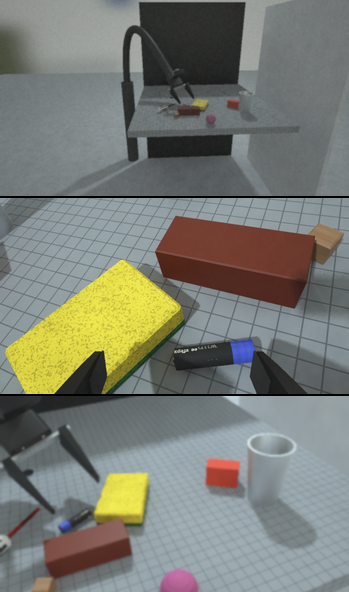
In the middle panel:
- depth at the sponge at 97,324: 0.165 meters
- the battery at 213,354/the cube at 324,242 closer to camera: the battery
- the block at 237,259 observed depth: 0.165 meters
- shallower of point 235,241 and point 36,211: point 235,241
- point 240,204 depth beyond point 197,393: 0.089 meters
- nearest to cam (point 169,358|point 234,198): point 169,358
